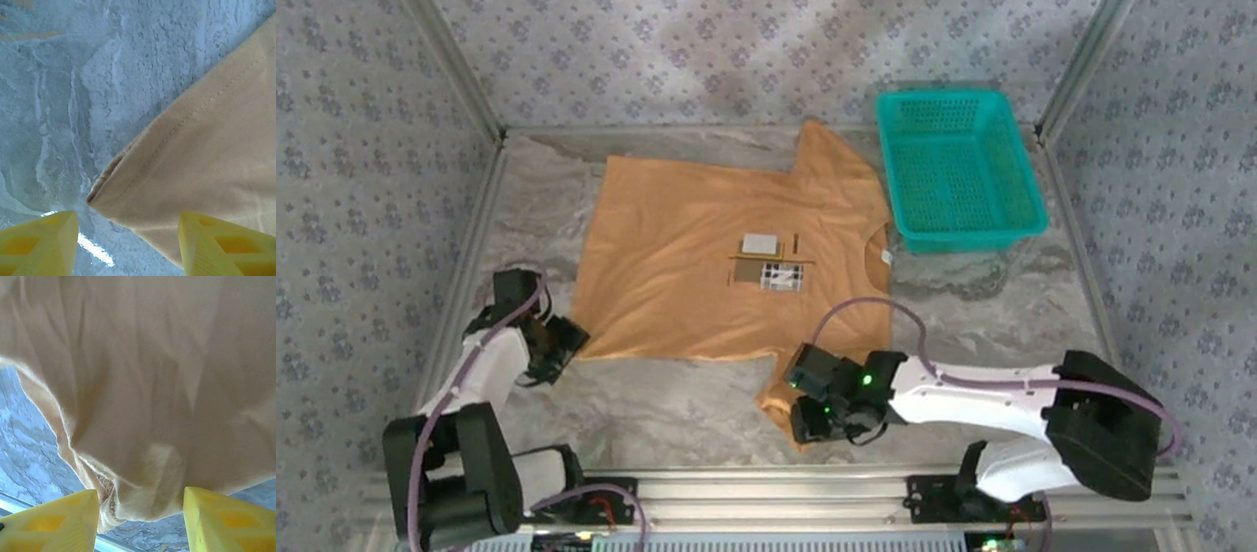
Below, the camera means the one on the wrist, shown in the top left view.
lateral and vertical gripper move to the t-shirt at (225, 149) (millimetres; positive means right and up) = (50, 17)
